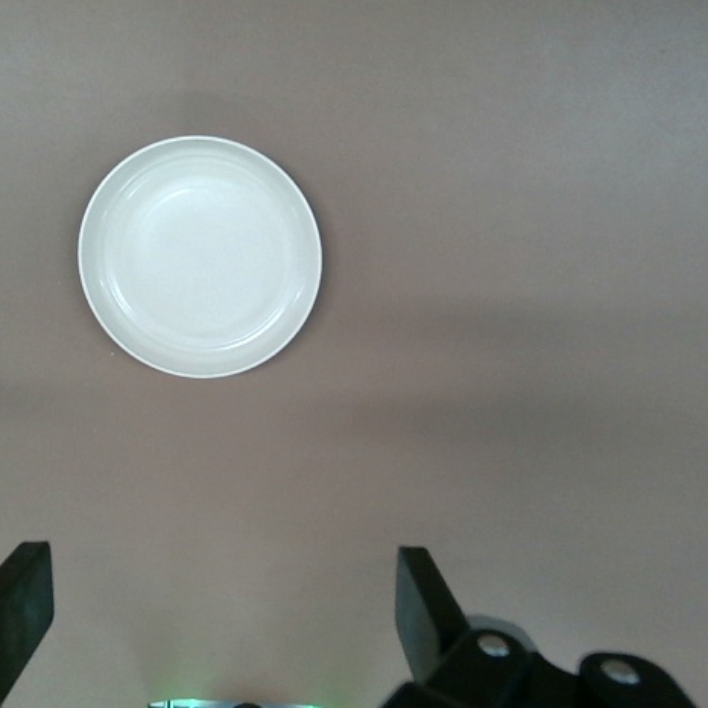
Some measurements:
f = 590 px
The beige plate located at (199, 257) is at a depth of 20 in.
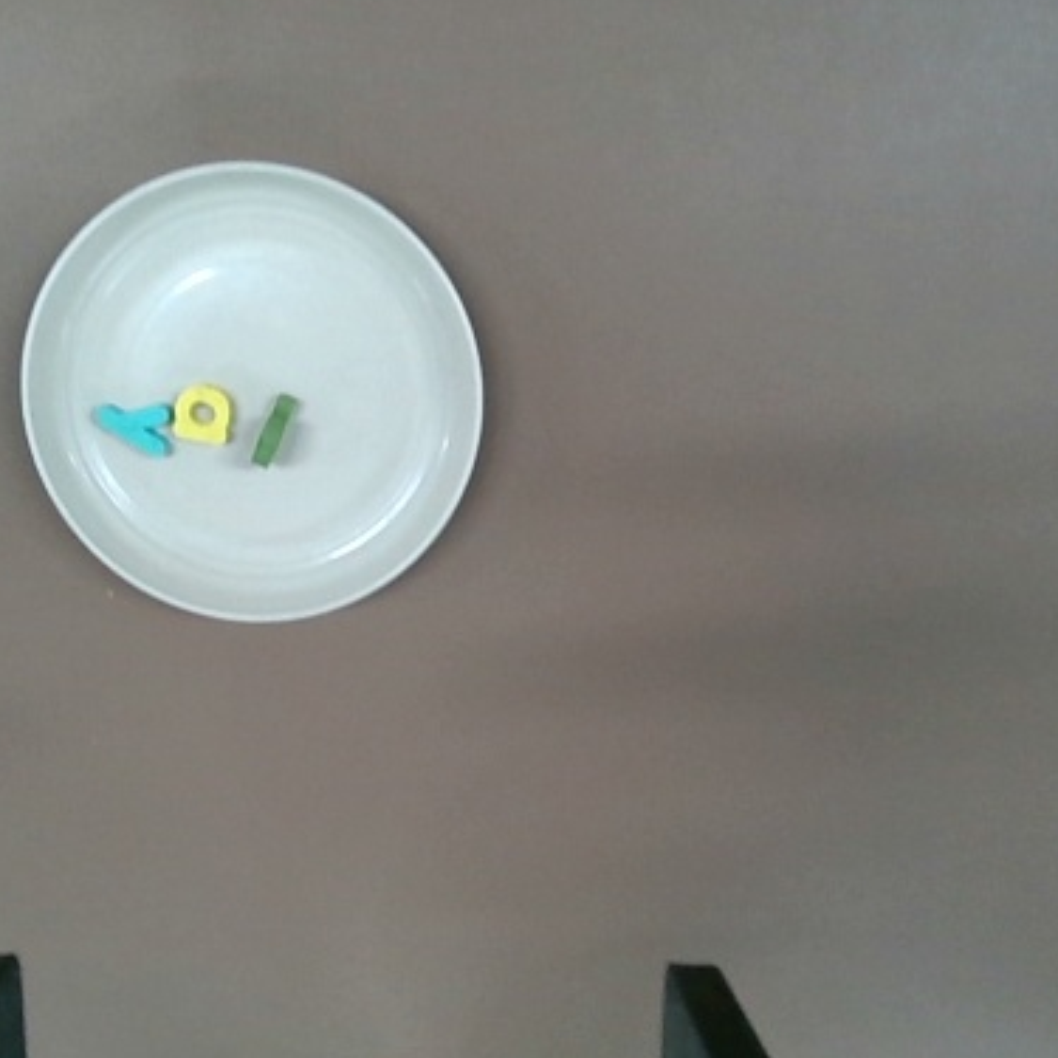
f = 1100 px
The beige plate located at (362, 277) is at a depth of 19 in.
